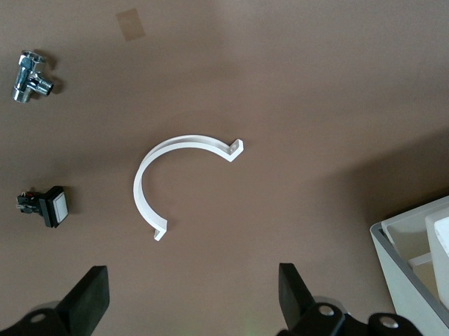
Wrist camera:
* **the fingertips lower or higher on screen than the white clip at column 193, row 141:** Lower.
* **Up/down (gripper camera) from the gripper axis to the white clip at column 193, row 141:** Up.
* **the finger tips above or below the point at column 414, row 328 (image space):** Above.
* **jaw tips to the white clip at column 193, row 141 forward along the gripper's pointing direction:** 8.9 inches.
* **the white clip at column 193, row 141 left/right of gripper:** Left.
